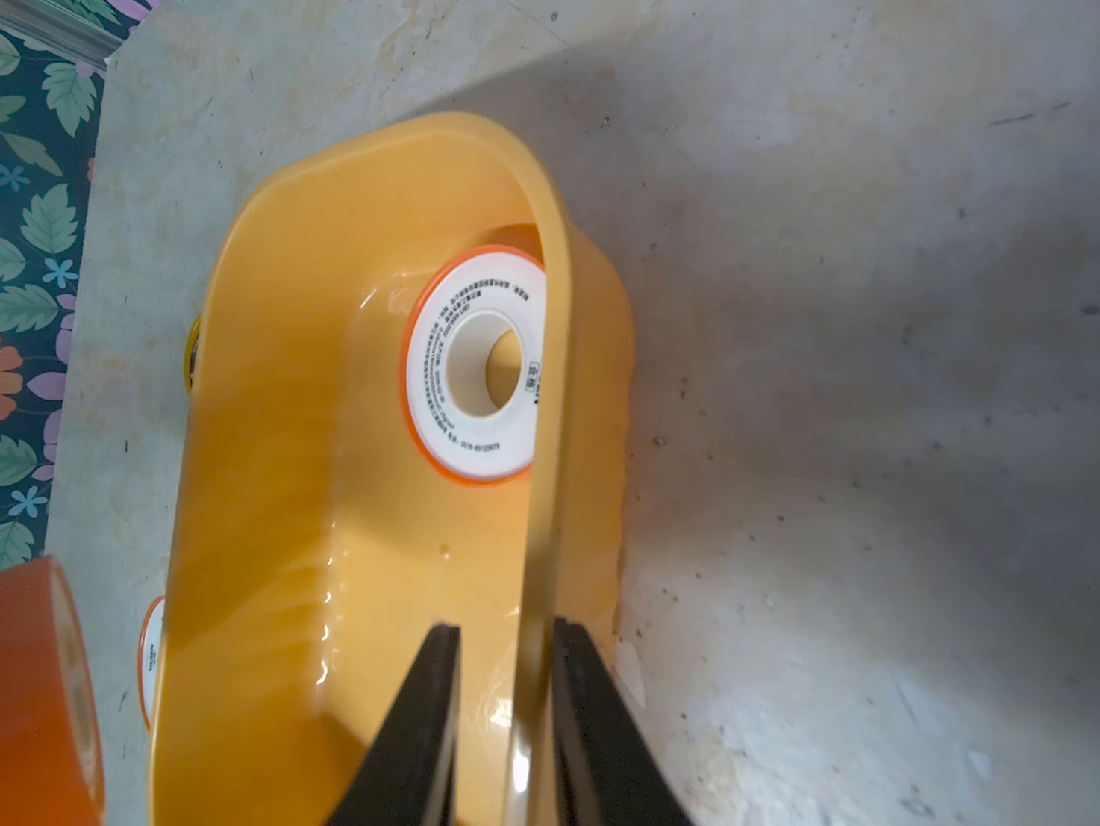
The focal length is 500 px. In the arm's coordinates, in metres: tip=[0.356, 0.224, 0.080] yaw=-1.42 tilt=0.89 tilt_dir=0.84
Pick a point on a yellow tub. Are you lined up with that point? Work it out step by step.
Yellow tub: at (330, 544)
Where the gripper would land if lowered straight down: (626, 590)
Gap right in the image ≈ -0.130 m
Gap up in the image ≈ 0.001 m
Image right, in the arm's axes = (cos(yaw), sin(yaw)) = (cos(-1.42), sin(-1.42)) = (0.150, -0.989)
Image up, in the arm's axes = (-sin(yaw), cos(yaw)) = (0.989, 0.150)
Move = gap right · image right + gap up · image up = -0.130 · (0.150, -0.989) + 0.001 · (0.989, 0.150) = (-0.019, 0.129) m
Goal = tip + move = (0.356, 0.224) + (-0.019, 0.129) = (0.337, 0.353) m
Distance to move = √((-0.019)² + 0.129²) = 0.130 m
Lined up (within 0.02 m)? 0.130 ≥ 0.02, so no
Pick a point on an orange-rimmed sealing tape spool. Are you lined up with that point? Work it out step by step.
Orange-rimmed sealing tape spool: at (480, 311)
Where the gripper would land if lowered straight down: (626, 590)
Gap right in the image ≈ -0.033 m
Gap up in the image ≈ 0.077 m
Image right, in the arm's axes = (cos(yaw), sin(yaw)) = (cos(-1.42), sin(-1.42)) = (0.150, -0.989)
Image up, in the arm's axes = (-sin(yaw), cos(yaw)) = (0.989, 0.150)
Move = gap right · image right + gap up · image up = -0.033 · (0.150, -0.989) + 0.077 · (0.989, 0.150) = (0.071, 0.044) m
Goal = tip + move = (0.356, 0.224) + (0.071, 0.044) = (0.427, 0.268) m
Distance to move = √(0.071² + 0.044²) = 0.084 m
Lined up (within 0.02 m)? 0.084 ≥ 0.02, so no
